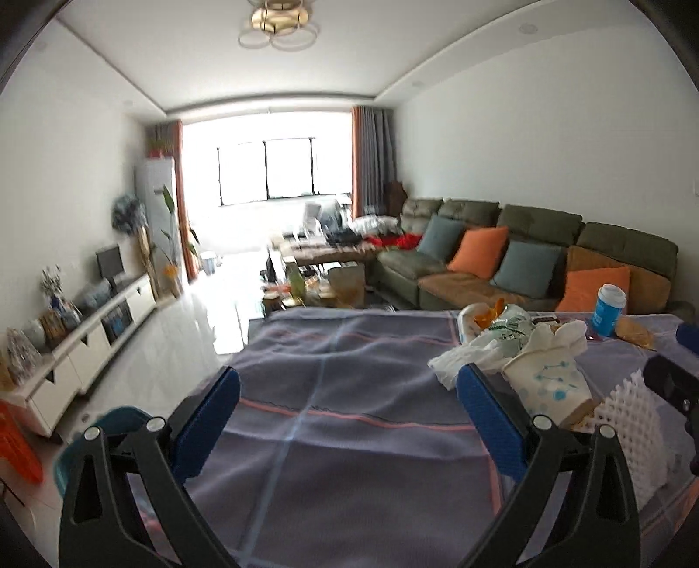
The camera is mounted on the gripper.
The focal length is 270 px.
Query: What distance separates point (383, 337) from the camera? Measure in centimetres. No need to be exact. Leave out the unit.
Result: 36
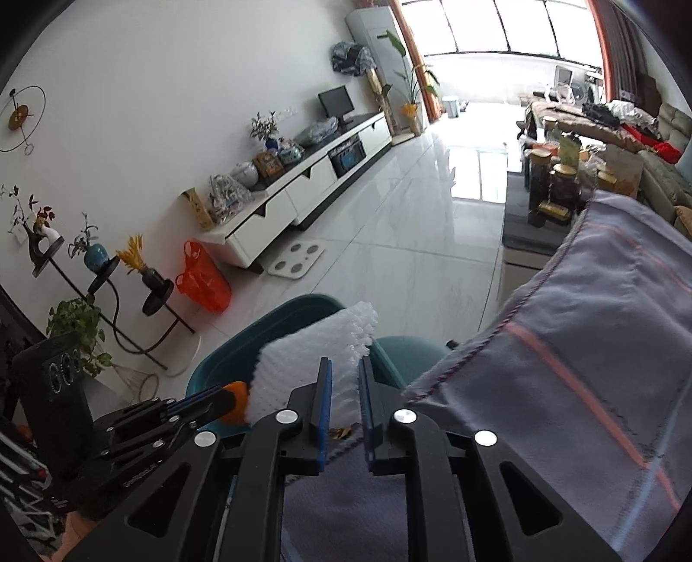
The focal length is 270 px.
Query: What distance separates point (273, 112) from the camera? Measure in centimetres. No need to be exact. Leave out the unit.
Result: 161
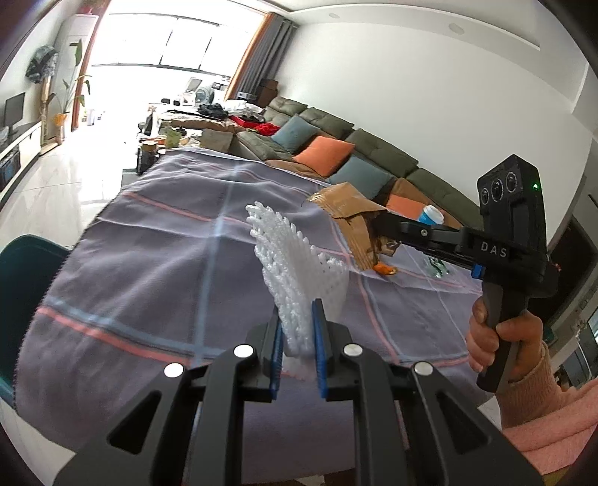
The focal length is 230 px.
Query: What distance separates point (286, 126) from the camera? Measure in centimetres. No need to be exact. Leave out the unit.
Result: 217
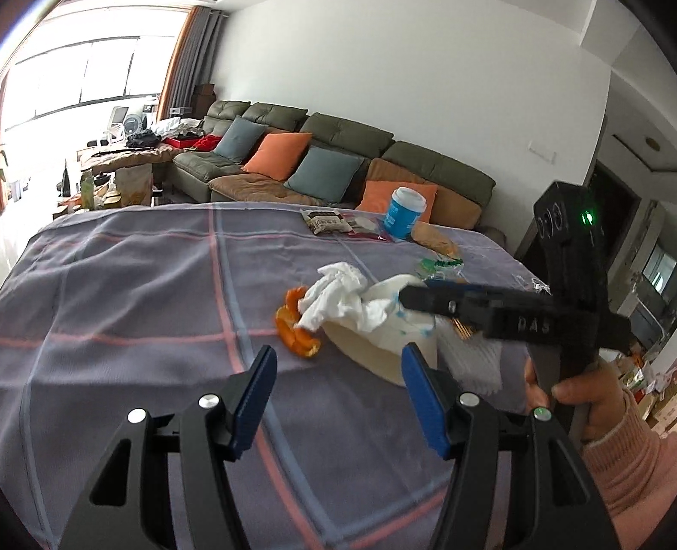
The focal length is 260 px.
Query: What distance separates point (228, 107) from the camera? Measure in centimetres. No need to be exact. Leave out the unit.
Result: 215
